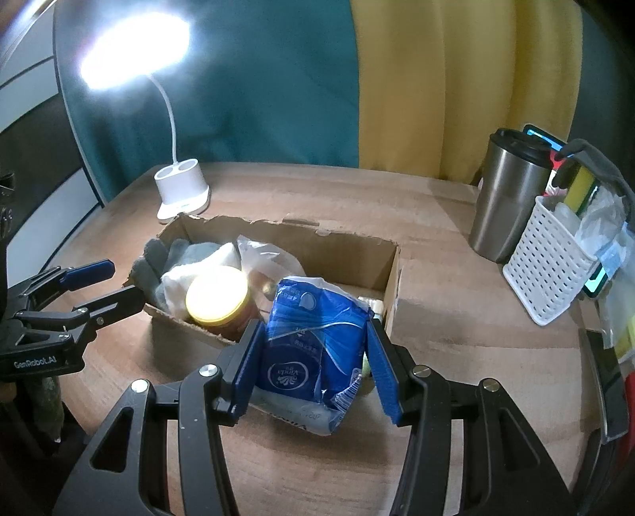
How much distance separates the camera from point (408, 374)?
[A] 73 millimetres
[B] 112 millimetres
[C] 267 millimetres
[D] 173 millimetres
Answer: A
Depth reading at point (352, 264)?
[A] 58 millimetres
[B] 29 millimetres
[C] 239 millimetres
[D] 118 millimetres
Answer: C
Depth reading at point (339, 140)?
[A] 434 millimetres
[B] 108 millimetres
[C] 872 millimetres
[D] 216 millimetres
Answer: A
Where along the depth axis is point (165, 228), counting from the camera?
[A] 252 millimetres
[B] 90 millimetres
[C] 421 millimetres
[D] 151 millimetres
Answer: A
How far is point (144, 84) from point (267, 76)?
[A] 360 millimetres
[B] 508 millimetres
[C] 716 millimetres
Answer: A
